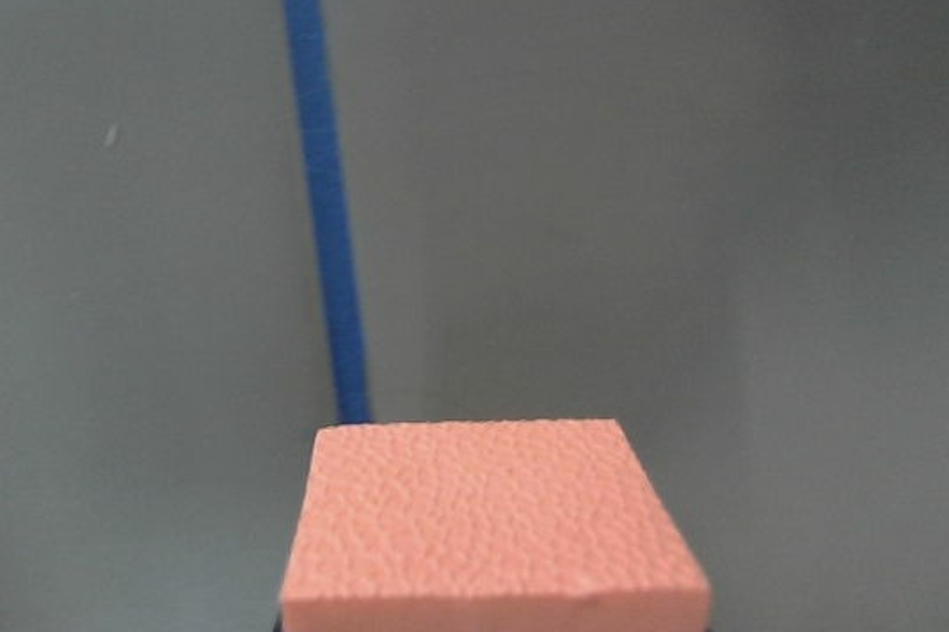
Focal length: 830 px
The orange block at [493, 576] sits 44 mm from the gripper's fingertips.
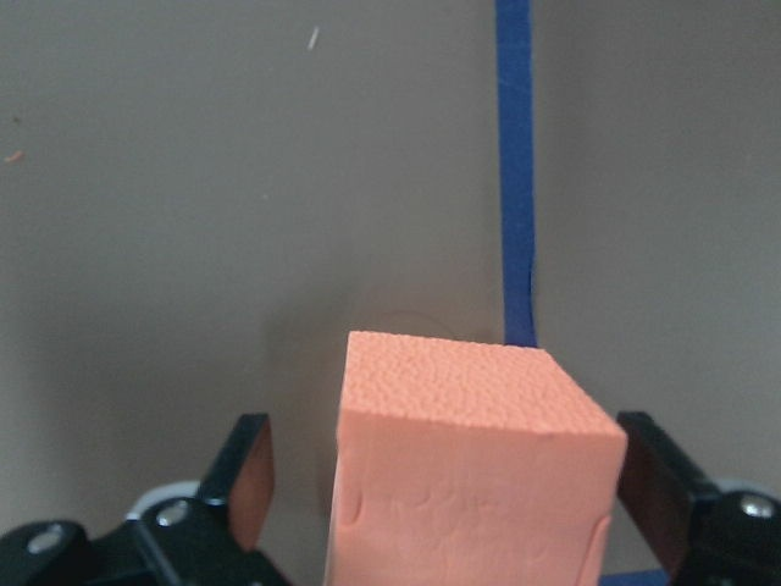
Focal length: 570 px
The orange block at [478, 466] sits 47 mm from the gripper's fingertips.
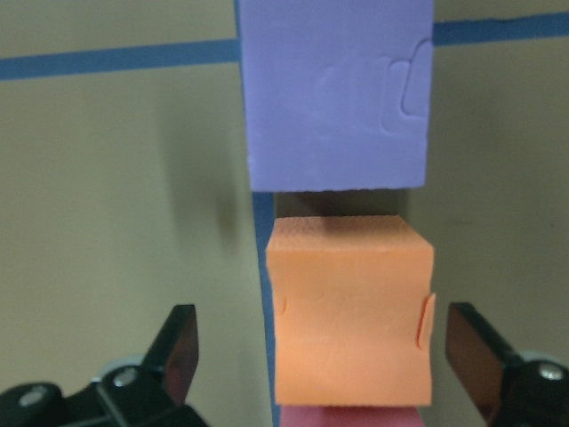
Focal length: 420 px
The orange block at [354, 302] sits 17 mm from the gripper's fingertips.
